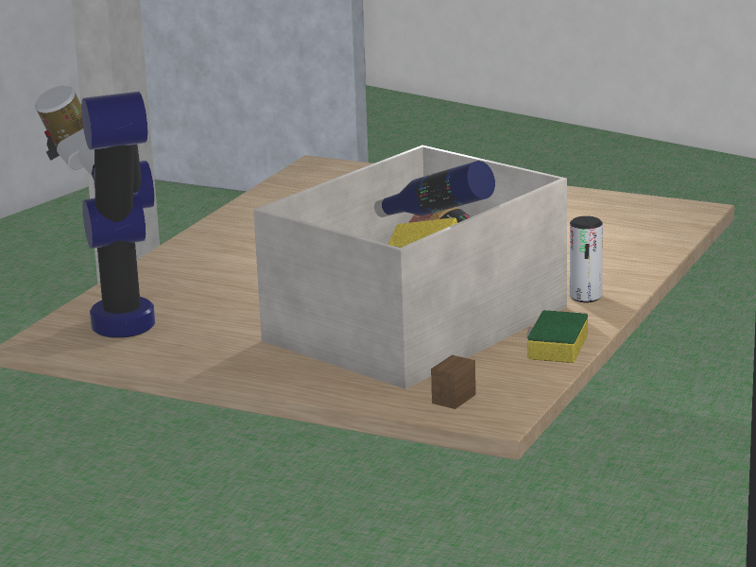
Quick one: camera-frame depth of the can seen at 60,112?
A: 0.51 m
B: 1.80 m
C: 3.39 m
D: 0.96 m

C

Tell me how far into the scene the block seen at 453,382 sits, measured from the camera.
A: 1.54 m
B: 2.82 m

B

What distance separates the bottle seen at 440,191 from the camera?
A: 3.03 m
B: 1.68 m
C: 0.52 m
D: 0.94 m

A

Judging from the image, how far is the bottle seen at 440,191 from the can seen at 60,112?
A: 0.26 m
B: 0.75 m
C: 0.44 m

B

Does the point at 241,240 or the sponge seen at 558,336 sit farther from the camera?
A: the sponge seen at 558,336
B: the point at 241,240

B

